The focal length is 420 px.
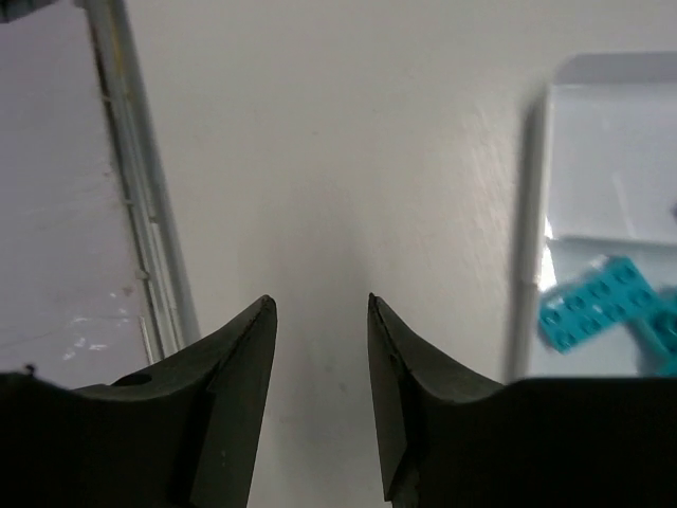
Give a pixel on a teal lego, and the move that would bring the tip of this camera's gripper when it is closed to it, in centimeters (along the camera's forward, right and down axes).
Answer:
(590,307), offset (9.8, 15.8, 1.2)

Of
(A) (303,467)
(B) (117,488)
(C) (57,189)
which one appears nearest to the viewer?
(B) (117,488)

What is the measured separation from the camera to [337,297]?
30.8 cm

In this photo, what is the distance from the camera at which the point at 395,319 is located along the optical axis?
0.121m

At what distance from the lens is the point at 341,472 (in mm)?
308

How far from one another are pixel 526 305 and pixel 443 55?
0.594ft

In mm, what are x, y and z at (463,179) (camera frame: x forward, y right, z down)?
(287, 87, -56)

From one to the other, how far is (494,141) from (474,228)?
0.061m

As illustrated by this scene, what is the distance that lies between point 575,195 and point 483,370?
13.2 cm

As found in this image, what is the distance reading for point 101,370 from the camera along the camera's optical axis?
0.353m

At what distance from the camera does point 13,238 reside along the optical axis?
0.375 metres

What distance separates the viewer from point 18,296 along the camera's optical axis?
14.71 inches

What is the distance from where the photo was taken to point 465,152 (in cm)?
28.7

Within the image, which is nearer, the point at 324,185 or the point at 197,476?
the point at 197,476

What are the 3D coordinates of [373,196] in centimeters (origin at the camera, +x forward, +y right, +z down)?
(30.2, 2.6, -4.6)

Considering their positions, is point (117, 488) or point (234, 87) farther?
point (234, 87)

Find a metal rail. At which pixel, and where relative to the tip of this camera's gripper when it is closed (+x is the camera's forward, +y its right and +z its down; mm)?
(138, 212), offset (202, -165, -57)

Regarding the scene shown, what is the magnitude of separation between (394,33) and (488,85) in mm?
78

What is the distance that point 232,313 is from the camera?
0.329m
